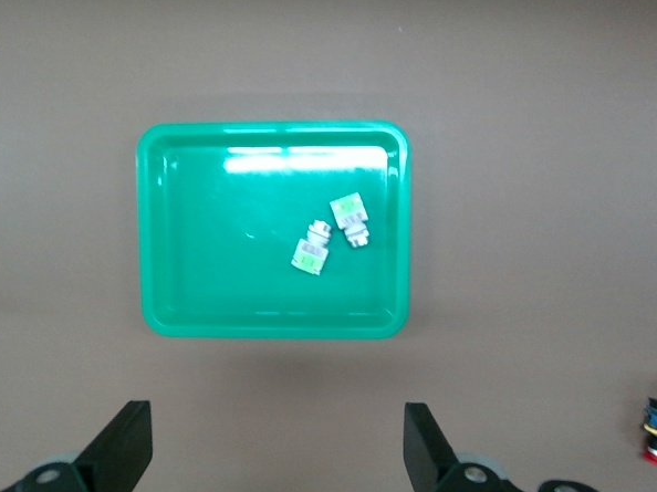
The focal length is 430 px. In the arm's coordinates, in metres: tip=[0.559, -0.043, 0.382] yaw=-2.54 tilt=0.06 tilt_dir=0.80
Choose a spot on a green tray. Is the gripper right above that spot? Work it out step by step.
Green tray: pixel (194, 268)
Spot straight below the gripper: (317, 269)
Error right in the picture ≈ -0.161 m
Error up in the picture ≈ 0.002 m
Picture right, in the arm's axes = (cos(yaw), sin(yaw)) = (cos(-2.54), sin(-2.54)) = (-0.824, -0.566)
Picture up, in the arm's axes = (-sin(yaw), cos(yaw)) = (0.566, -0.824)
Move = error right × picture right + error up × picture up = -0.161 × (-0.824, -0.566) + 0.002 × (0.566, -0.824) = (0.134, 0.089) m
Goal = tip + move = (0.559, -0.043) + (0.134, 0.089) = (0.693, 0.046) m
Length of the move = √(0.134² + 0.089²) = 0.161 m
Lined up (within 0.02 m)? 0.161 ≥ 0.02, so no
